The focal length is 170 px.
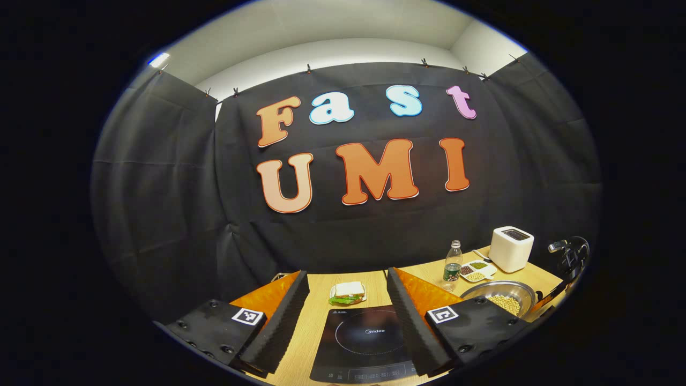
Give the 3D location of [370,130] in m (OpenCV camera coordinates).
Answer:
(0.135, -0.348, 0.751)

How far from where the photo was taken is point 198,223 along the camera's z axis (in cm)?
57.7

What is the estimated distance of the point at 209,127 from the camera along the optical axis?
2.433 feet

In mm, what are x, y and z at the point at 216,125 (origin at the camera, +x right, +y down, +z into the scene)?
(-804, -505, 802)

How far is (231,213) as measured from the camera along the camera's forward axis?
31.80 inches

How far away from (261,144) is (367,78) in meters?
0.734

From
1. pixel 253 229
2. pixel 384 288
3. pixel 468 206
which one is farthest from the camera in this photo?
pixel 253 229

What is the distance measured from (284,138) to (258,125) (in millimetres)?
219

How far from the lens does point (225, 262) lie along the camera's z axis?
66.3 centimetres

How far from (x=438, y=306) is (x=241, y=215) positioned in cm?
99.7

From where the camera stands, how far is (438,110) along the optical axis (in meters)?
0.704

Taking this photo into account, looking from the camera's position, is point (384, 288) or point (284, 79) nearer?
point (384, 288)

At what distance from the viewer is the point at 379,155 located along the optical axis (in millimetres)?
750

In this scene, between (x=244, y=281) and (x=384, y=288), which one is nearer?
(x=384, y=288)

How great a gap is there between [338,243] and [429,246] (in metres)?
0.456

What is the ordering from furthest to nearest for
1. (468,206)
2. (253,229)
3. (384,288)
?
(253,229), (468,206), (384,288)

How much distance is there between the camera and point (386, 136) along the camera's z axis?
29.25 inches

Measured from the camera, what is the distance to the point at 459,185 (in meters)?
0.703

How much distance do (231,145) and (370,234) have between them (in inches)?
38.07

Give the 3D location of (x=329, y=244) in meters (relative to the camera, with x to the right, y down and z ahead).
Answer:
(-0.057, 0.273, 0.802)

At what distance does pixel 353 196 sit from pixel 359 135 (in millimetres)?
327

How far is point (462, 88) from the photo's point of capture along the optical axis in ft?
2.216
